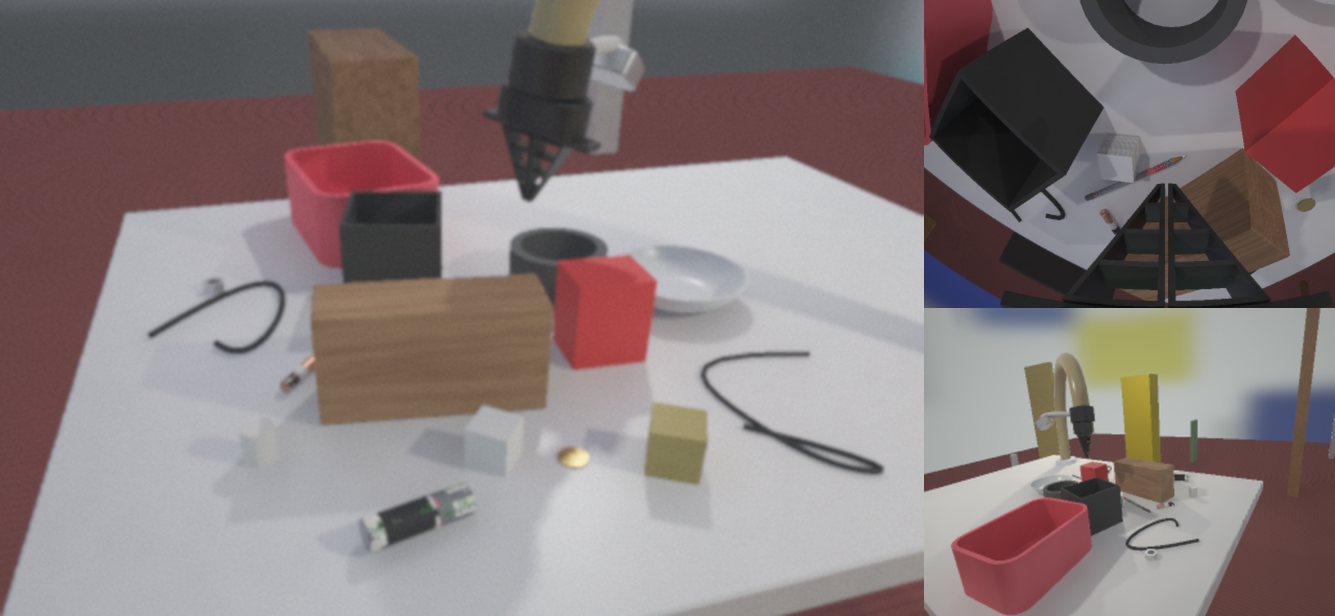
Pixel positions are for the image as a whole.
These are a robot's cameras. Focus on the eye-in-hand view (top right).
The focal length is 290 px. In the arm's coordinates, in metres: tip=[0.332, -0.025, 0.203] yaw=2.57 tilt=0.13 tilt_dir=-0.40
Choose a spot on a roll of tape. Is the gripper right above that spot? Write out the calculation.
Roll of tape: at (1118, 12)
Going straight down, the gripper lands at: (1185, 77)
Offset right in the picture ≈ -0.043 m
Offset up in the picture ≈ 0.056 m
Picture right, in the arm's axes = (cos(yaw), sin(yaw)) = (cos(2.57), sin(2.57)) = (-0.841, 0.541)
Picture up, in the arm's axes = (-sin(yaw), cos(yaw)) = (-0.541, -0.841)
Move = offset right × picture right + offset up × picture up = -0.043 × (-0.841, 0.541) + 0.056 × (-0.541, -0.841) = (0.006, -0.070) m
Target = tip + move = (0.332, -0.025) + (0.006, -0.070) = (0.338, -0.095) m
Length of the move = √(0.006² + (-0.070)²) = 0.070 m
Lined up (within 0.02 m)? 0.070 ≥ 0.02, so no
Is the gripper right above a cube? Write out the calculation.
Cube: at (1119, 157)
Going straight down, the gripper lands at: (1185, 77)
Offset right in the picture ≈ -0.051 m
Offset up in the picture ≈ -0.061 m
Picture right, in the arm's axes = (cos(yaw), sin(yaw)) = (cos(2.57), sin(2.57)) = (-0.841, 0.541)
Picture up, in the arm's axes = (-sin(yaw), cos(yaw)) = (-0.541, -0.841)
Move = offset right × picture right + offset up × picture up = -0.051 × (-0.841, 0.541) + (-0.061) × (-0.541, -0.841) = (0.076, 0.024) m
Target = tip + move = (0.332, -0.025) + (0.076, 0.024) = (0.408, -0.001) m
Length of the move = √(0.076² + 0.024²) = 0.080 m
Lined up (within 0.02 m)? 0.080 ≥ 0.02, so no
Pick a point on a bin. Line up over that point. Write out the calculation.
Bin: at (1026, 108)
Going straight down, the gripper lands at: (1185, 77)
Offset right in the picture ≈ -0.100 m
Offset up in the picture ≈ 0.004 m
Picture right, in the arm's axes = (cos(yaw), sin(yaw)) = (cos(2.57), sin(2.57)) = (-0.841, 0.541)
Picture up, in the arm's axes = (-sin(yaw), cos(yaw)) = (-0.541, -0.841)
Move = offset right × picture right + offset up × picture up = -0.100 × (-0.841, 0.541) + 0.004 × (-0.541, -0.841) = (0.082, -0.057) m
Target = tip + move = (0.332, -0.025) + (0.082, -0.057) = (0.414, -0.082) m
Length of the move = √(0.082² + (-0.057)²) = 0.100 m
Lined up before moving (within 0.02 m)? 0.100 ≥ 0.02, so no
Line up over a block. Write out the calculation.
Block: at (1299, 117)
Going straight down, the gripper lands at: (1185, 77)
Offset right in the picture ≈ 0.067 m
Offset up in the picture ≈ 0.017 m (measured parallel to the ground, though from here the point appears below the landing spot)
Picture right, in the arm's axes = (cos(yaw), sin(yaw)) = (cos(2.57), sin(2.57)) = (-0.841, 0.541)
Picture up, in the arm's axes = (-sin(yaw), cos(yaw)) = (-0.541, -0.841)
Move = offset right × picture right + offset up × picture up = 0.067 × (-0.841, 0.541) + 0.017 × (-0.541, -0.841) = (-0.066, 0.022) m
Target = tip + move = (0.332, -0.025) + (-0.066, 0.022) = (0.266, -0.003) m
Length of the move = √((-0.066)² + 0.022²) = 0.070 m
Lined up before moving (within 0.02 m)? 0.070 ≥ 0.02, so no
